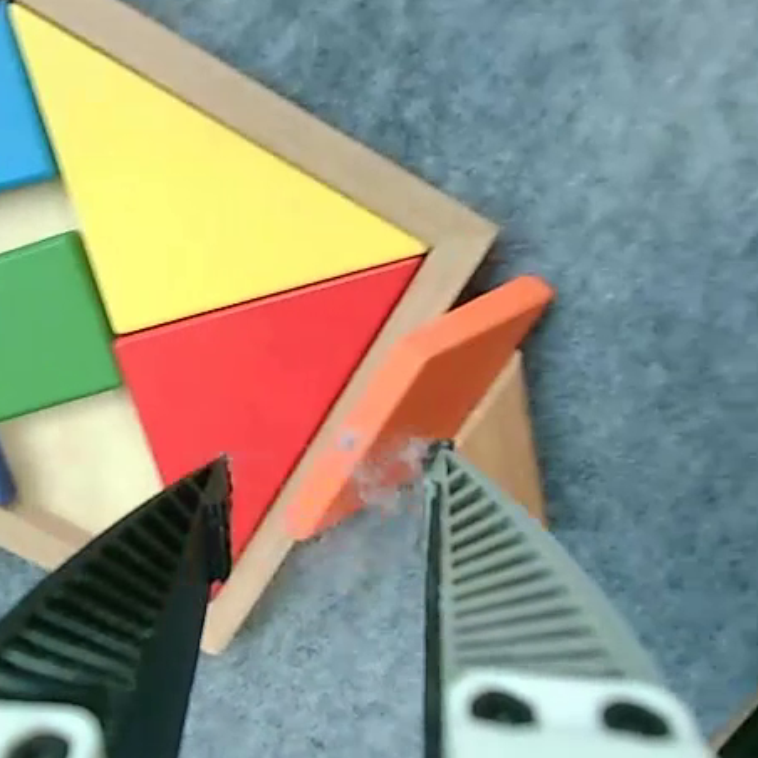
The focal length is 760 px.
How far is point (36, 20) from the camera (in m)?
0.15
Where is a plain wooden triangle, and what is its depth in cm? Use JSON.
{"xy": [508, 446], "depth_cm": 16.6}
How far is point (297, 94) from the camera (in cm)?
15.6
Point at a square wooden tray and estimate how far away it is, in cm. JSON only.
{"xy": [242, 123], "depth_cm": 15.0}
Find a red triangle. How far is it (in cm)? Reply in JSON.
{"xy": [259, 373], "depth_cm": 16.5}
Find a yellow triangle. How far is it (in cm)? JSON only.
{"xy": [192, 188], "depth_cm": 15.4}
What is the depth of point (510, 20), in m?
0.15
